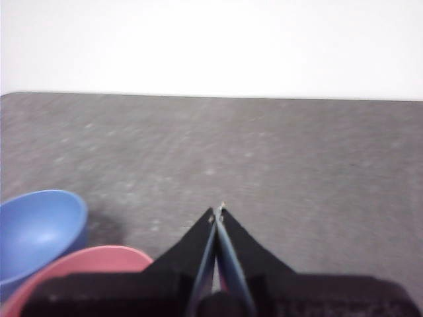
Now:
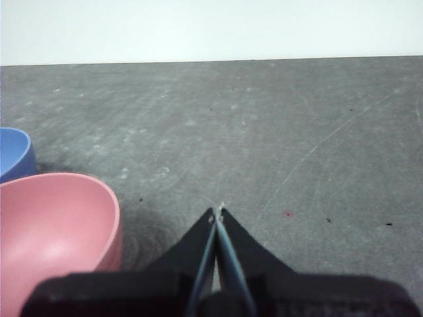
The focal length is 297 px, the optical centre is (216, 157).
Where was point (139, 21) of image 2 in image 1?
[162, 59]
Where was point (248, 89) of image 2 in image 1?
[261, 134]
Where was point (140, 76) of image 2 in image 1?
[162, 112]
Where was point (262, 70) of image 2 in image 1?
[274, 112]
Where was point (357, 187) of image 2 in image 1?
[354, 252]
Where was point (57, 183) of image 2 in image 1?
[110, 252]
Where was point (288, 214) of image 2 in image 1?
hidden
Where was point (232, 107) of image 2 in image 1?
[247, 155]
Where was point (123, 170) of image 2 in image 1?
[155, 221]
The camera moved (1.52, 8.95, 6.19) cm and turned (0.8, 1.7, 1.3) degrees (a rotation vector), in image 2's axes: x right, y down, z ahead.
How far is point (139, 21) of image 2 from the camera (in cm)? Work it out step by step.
Match in image 1: (162, 59)
Lens distortion: small
Without the rotation = (162, 59) rotated by (-0.8, -1.7, -1.3) degrees = (151, 64)
Shift in y = 64 - 21 = 43 px
Pixels from centre = 64 - 157 = -93 px
Depth = (focal length · move down - pixels from centre · move ahead) / shift = (297 · 8.95 - (-93) · 6.19) / 43 = (2658.15 - (-575.67)) / 43 = 3233.82 / 43 = 75.2 cm
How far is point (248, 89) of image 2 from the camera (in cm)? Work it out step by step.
Match in image 1: (261, 134)
Lens distortion: small
Without the rotation = (261, 134) rotated by (-0.8, -1.7, -1.3) degrees = (252, 137)
Shift in y = 137 - 89 = 48 px
Pixels from centre = 137 - 157 = -20 px
Depth = (focal length · move down - pixels from centre · move ahead) / shift = (297 · 8.95 - (-20) · 6.19) / 48 = (2658.15 - (-123.8)) / 48 = 2781.95 / 48 = 58.0 cm
